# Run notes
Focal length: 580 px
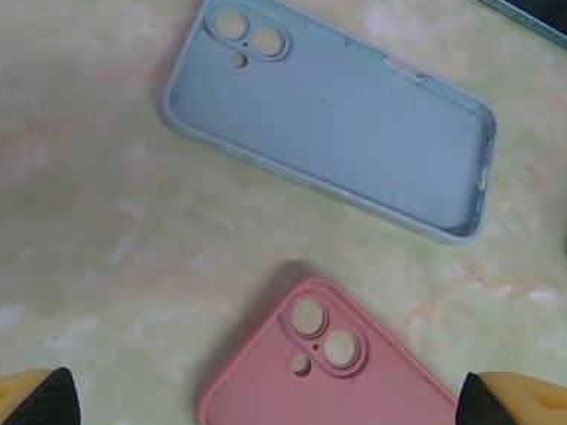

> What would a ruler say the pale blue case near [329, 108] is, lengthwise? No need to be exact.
15 centimeters
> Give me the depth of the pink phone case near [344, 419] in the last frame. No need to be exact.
22 centimeters
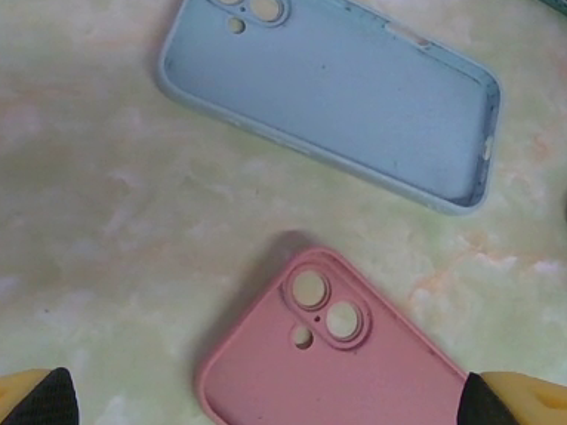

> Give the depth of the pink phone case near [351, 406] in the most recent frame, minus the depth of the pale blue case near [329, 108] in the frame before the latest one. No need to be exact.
-4 centimeters
